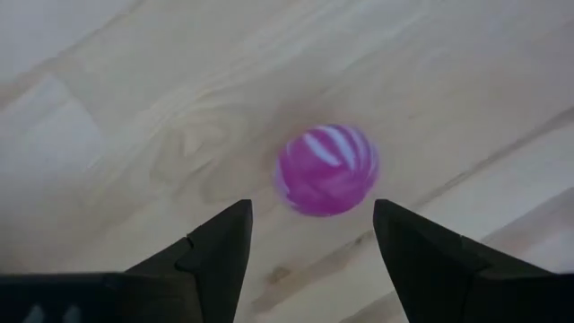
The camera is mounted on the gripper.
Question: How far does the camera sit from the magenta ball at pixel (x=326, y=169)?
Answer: The magenta ball at pixel (x=326, y=169) sits about 13.3 cm away.

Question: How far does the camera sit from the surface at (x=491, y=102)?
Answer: The surface at (x=491, y=102) sits about 17.3 cm away.

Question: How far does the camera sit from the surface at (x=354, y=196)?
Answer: The surface at (x=354, y=196) sits about 14.1 cm away.

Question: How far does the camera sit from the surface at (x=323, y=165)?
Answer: The surface at (x=323, y=165) sits about 13.2 cm away.

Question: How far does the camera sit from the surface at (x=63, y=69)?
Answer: The surface at (x=63, y=69) sits about 16.7 cm away.

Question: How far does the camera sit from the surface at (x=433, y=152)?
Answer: The surface at (x=433, y=152) sits about 17.9 cm away.

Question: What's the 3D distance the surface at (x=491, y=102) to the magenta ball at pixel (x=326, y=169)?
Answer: roughly 11.9 cm

